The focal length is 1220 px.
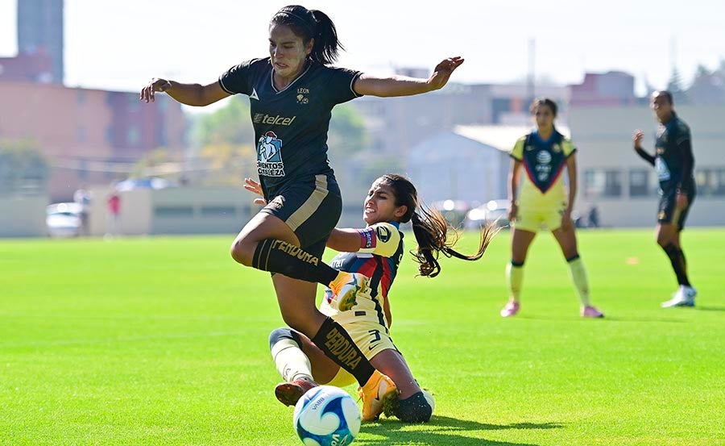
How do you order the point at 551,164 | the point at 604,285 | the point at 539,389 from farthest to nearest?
the point at 604,285 → the point at 551,164 → the point at 539,389

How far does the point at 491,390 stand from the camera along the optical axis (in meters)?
7.78

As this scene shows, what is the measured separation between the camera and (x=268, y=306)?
1602 centimetres

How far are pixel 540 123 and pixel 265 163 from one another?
7.51 m

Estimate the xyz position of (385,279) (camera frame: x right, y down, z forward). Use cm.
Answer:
(13, 33, 712)

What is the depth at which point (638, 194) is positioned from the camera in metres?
74.6

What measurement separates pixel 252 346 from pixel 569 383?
361cm

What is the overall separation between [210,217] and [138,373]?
70.7 m

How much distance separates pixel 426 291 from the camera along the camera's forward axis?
18.9m

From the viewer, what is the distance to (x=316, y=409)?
18.9 ft

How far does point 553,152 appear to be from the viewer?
1394cm

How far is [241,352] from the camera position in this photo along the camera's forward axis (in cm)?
1030

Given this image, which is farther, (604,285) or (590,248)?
(590,248)

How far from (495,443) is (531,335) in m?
5.61

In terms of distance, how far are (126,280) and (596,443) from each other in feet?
57.8

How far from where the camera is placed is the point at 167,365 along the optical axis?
9.32 meters

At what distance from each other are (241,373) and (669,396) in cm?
310

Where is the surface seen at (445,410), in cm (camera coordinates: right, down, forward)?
(48, 108, 702)

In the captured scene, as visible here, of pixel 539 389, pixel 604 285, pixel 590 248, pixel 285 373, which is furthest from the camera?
pixel 590 248

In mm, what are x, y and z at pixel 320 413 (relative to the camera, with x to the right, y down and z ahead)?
(-199, 894, 5723)

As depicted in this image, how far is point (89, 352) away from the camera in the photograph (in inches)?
406

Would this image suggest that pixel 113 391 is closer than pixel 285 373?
No
